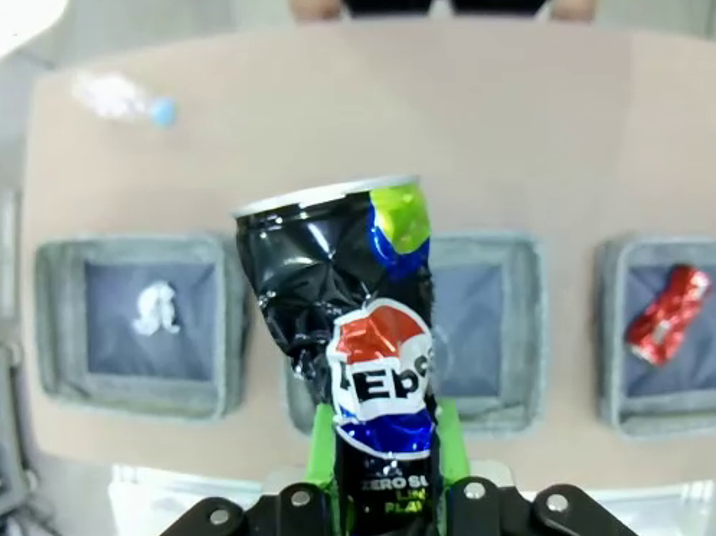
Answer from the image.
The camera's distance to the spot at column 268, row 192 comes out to 65.3 cm.
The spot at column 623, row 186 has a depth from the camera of 59.1 cm.
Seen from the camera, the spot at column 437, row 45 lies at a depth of 62.1 cm.
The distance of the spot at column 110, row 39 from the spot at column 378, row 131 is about 152.8 cm.
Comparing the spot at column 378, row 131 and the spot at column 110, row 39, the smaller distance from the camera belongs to the spot at column 378, row 131.
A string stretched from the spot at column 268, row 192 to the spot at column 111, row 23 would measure 151.1 cm.
